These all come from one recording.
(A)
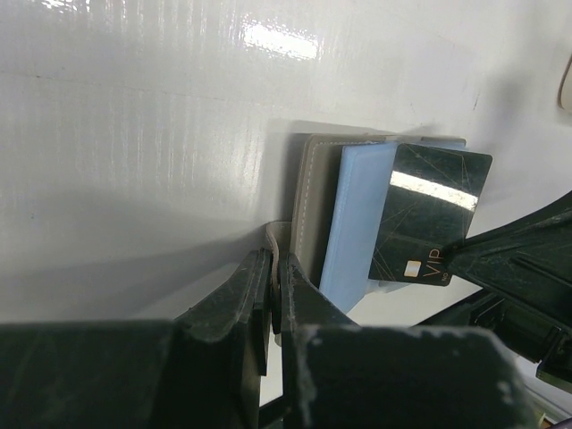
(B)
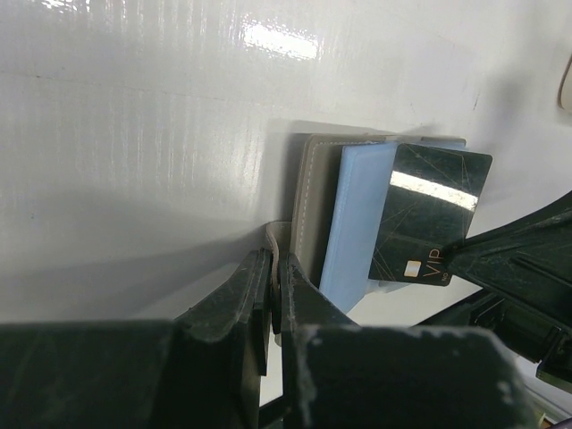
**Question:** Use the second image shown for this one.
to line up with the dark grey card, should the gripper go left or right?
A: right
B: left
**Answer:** A: right

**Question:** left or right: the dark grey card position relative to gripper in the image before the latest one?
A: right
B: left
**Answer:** A: right

